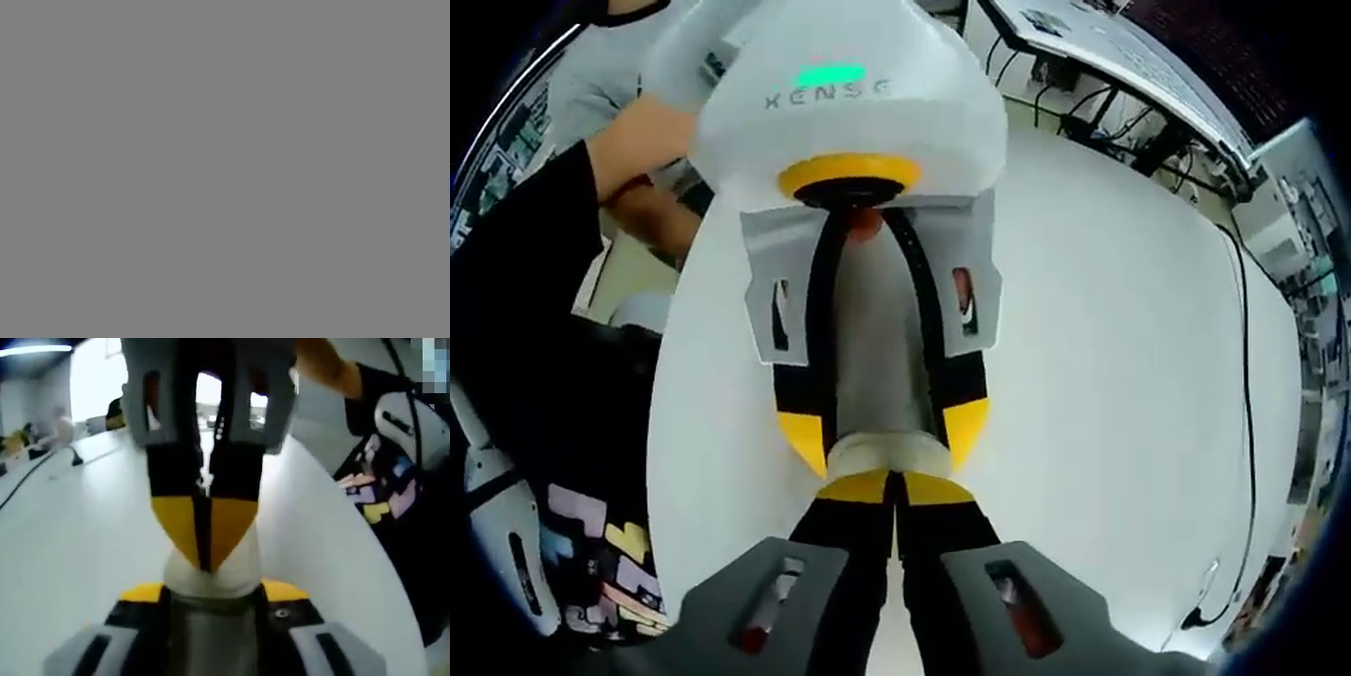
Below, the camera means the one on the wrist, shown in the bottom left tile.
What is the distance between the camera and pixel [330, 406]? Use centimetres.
About 176.5cm

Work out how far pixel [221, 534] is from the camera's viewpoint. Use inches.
About 3.6in

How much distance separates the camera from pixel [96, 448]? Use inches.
About 21.8in

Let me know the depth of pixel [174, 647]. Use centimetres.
About 8.2cm

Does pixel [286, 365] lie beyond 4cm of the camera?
Yes

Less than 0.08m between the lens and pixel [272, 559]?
No

